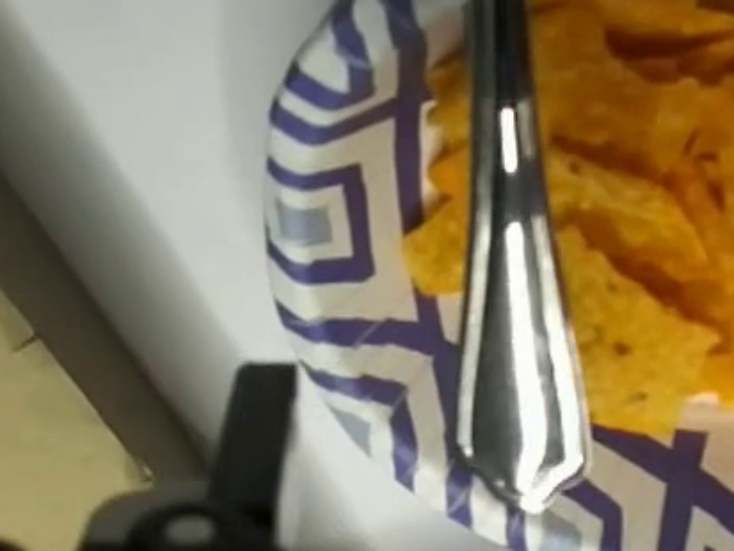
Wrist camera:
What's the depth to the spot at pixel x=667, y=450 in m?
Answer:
0.262
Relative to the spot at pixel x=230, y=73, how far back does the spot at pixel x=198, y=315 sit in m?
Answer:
0.047
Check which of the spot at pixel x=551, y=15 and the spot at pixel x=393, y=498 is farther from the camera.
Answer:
spot at pixel x=393, y=498
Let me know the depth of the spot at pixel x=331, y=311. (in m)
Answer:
0.232
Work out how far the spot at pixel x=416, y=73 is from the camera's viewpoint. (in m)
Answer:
0.210
